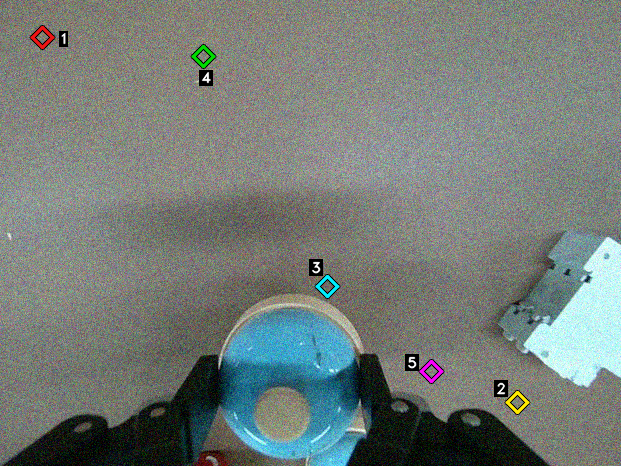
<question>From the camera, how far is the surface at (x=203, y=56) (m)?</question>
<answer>Roughly 0.229 m</answer>
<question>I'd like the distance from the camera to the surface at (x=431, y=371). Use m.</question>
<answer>Roughly 0.244 m</answer>
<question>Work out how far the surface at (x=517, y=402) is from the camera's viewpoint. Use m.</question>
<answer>Roughly 0.243 m</answer>
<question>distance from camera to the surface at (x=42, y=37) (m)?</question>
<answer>Roughly 0.234 m</answer>
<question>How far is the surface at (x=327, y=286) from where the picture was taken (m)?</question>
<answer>Roughly 0.242 m</answer>
